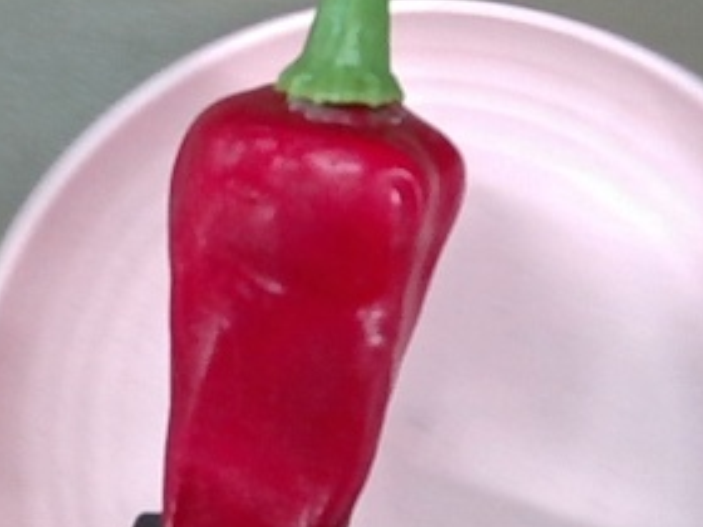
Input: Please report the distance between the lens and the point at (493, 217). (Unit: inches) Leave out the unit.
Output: 8.6
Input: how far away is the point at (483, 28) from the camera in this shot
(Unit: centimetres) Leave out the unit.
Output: 20.1
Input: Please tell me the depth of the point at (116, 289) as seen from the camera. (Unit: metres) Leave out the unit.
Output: 0.215
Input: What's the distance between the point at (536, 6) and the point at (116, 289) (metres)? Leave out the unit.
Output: 0.114
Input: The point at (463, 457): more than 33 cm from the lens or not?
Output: No.
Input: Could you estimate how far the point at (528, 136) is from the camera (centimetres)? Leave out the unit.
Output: 21.6
